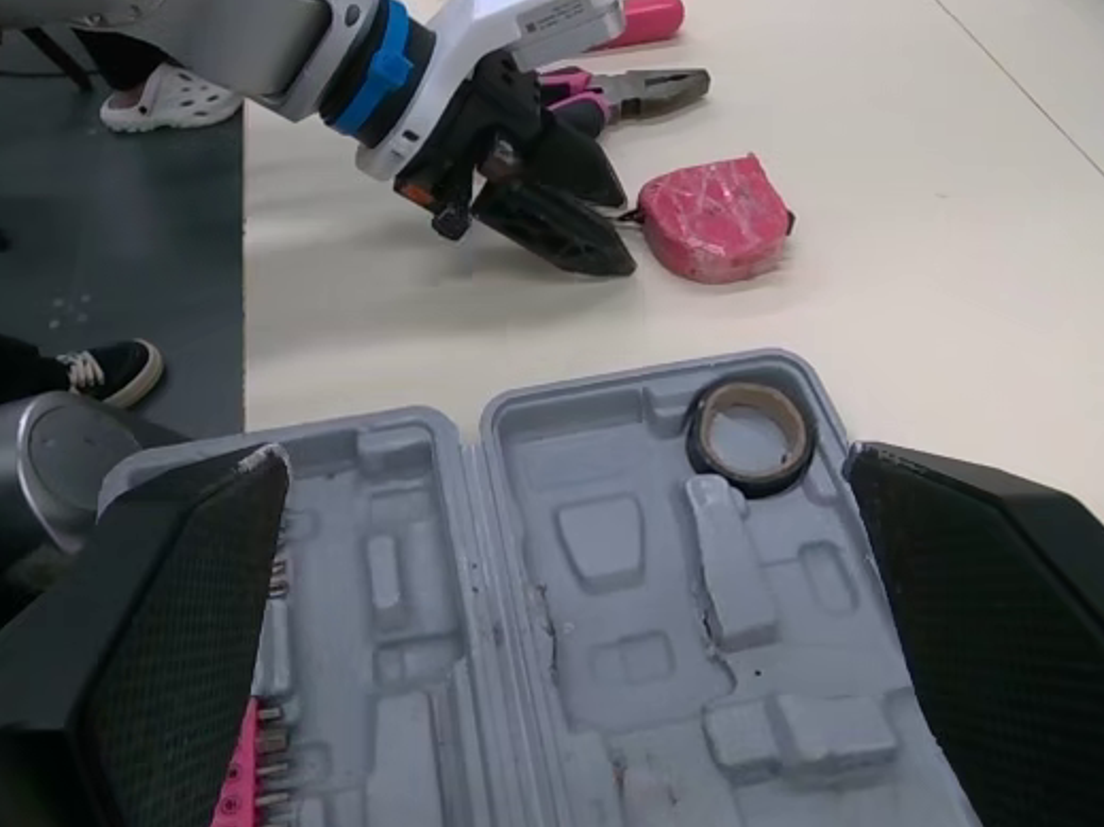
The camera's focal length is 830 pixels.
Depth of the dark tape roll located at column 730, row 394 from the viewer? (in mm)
294mm.
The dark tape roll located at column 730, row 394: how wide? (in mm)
43mm.
